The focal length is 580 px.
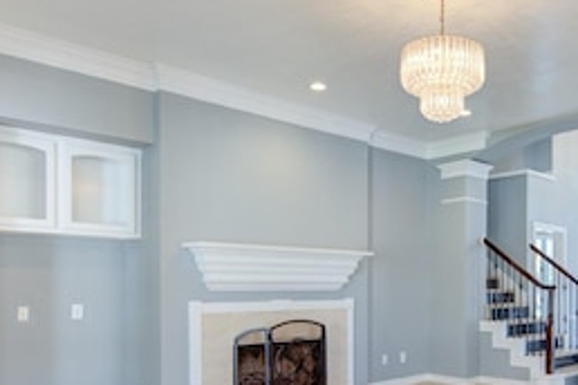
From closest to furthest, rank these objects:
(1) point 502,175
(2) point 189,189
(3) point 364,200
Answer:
(2) point 189,189 → (3) point 364,200 → (1) point 502,175

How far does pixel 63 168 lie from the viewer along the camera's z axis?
17.8 feet

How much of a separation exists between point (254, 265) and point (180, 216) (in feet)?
2.63

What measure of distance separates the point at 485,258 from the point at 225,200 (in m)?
3.69

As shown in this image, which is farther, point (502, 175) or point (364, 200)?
point (502, 175)

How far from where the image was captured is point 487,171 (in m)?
7.57

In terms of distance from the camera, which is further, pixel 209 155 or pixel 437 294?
pixel 437 294

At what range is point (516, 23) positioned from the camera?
162 inches

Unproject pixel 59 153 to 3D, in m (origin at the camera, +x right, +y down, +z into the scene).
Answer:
(-1.84, -0.27, 5.44)

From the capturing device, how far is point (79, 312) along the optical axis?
567 centimetres

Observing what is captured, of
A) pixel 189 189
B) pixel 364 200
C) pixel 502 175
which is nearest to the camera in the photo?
pixel 189 189

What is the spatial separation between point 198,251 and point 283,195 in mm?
1191

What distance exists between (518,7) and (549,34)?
52cm

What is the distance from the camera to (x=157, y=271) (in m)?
5.35

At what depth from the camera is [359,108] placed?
6315 millimetres

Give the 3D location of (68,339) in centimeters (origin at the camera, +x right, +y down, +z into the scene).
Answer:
(-193, 137, 557)

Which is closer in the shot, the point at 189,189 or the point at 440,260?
the point at 189,189

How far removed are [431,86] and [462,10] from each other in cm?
76

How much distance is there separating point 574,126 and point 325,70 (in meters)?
3.01

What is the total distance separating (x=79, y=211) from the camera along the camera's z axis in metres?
5.60

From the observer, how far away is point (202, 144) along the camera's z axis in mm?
5741

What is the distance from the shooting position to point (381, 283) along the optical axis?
23.0 feet

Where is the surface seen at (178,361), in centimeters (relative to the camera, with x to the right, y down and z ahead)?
(-95, 154, 527)
